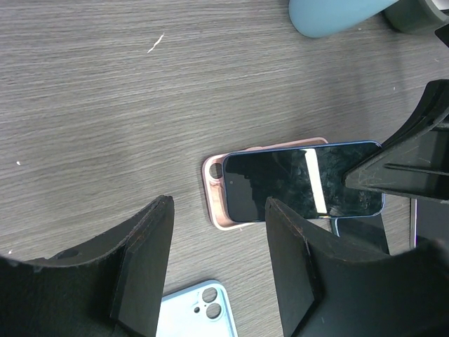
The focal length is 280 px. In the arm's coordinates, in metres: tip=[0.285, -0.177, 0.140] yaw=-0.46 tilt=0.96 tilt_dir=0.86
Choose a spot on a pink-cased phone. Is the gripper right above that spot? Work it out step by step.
Pink-cased phone: at (214, 185)
Where the gripper would land: (178, 194)
Offset right in the picture ≈ 0.035 m
Offset up in the picture ≈ 0.007 m
Picture right, in the arm's axes = (cos(yaw), sin(yaw)) = (cos(-0.46), sin(-0.46)) = (0.896, -0.444)
Picture up, in the arm's axes = (-sin(yaw), cos(yaw)) = (0.444, 0.896)
Move = offset right * picture right + offset up * picture up = 0.035 * (0.896, -0.444) + 0.007 * (0.444, 0.896) = (0.034, -0.009) m
Goal = tip + move = (0.285, -0.177) + (0.034, -0.009) = (0.319, -0.186) m
Length of the move = sqrt(0.034^2 + (-0.009)^2) = 0.035 m
Lined up (within 0.02 m)? 0.035 >= 0.02, so no
